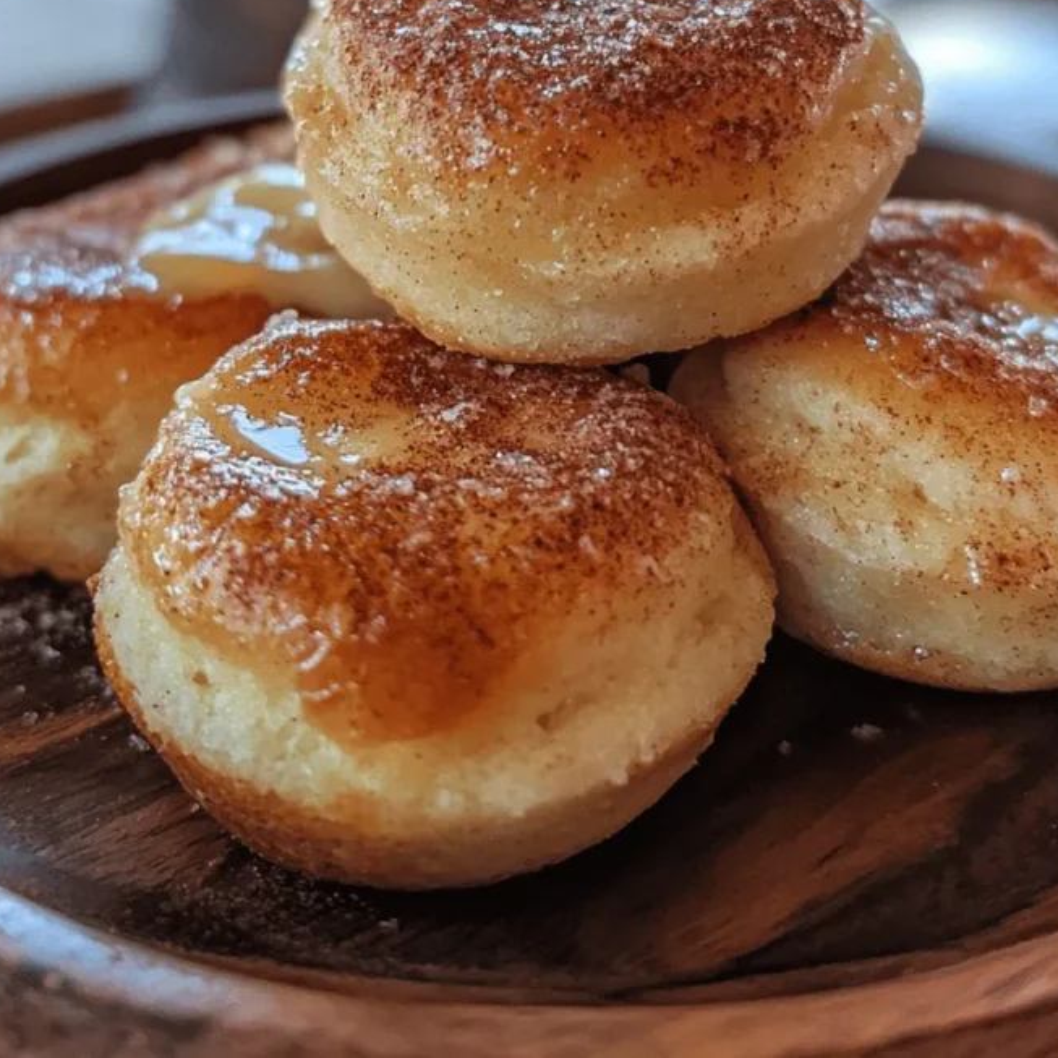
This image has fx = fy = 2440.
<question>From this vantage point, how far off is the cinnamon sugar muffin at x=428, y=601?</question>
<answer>24.4 centimetres</answer>
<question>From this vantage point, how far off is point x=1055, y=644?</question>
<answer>26.0 centimetres</answer>
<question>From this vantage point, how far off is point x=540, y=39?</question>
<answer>26.1 centimetres</answer>
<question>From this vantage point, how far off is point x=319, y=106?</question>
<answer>26.9 centimetres</answer>
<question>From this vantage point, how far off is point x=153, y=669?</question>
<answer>25.0 centimetres</answer>
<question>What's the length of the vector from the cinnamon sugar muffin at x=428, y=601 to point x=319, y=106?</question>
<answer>5.8 centimetres</answer>
